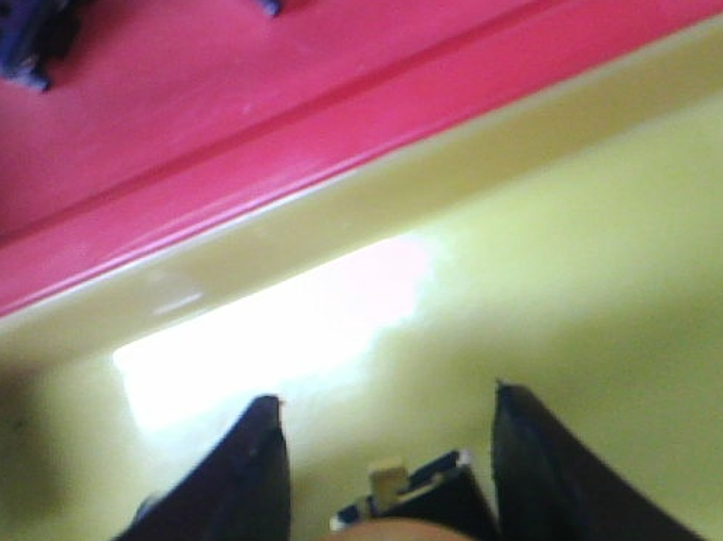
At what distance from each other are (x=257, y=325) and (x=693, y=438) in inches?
4.18

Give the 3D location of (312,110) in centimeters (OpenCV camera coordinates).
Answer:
(-1.0, -3.3, 14.7)

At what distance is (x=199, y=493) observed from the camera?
0.279 feet

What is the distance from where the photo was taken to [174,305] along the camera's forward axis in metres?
0.179

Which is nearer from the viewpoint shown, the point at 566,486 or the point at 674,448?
the point at 566,486

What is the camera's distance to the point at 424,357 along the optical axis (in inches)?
6.85

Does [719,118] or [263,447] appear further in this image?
[719,118]

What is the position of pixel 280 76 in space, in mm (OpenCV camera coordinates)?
(-20, -48, 178)

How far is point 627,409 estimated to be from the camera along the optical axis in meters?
0.165

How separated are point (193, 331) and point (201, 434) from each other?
0.086 ft

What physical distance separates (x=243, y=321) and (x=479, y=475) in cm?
6.9

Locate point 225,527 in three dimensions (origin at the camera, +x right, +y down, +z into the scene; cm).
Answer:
(-1.4, 2.7, 7.8)

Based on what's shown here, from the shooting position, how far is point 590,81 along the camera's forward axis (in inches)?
5.37

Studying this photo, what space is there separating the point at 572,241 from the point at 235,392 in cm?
9.1

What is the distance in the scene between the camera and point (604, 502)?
7.9cm

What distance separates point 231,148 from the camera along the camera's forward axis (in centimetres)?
15.0

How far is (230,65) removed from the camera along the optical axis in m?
0.180

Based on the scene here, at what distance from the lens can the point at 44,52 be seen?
180 millimetres

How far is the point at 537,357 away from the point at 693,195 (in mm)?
51
